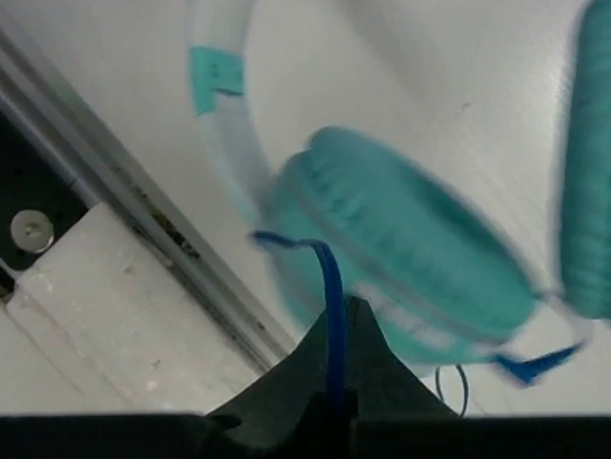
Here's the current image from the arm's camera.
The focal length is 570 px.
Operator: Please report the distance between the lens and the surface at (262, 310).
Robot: Approx. 15.5 inches.
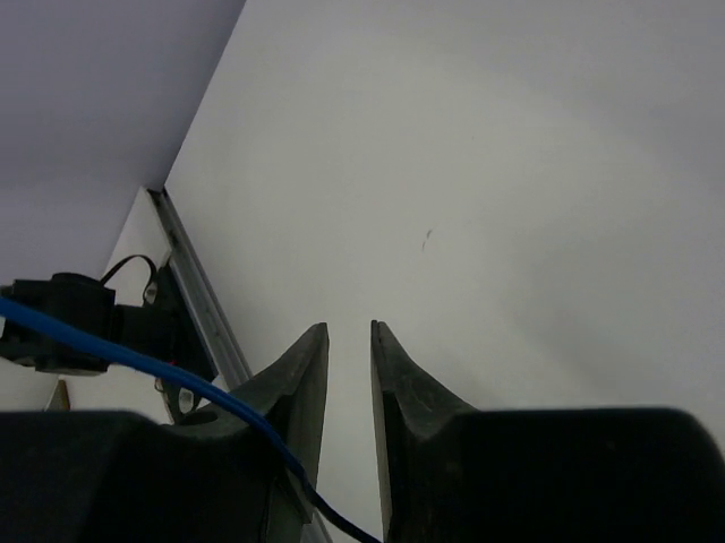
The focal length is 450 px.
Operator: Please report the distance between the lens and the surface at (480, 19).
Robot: Approx. 10.7 inches.
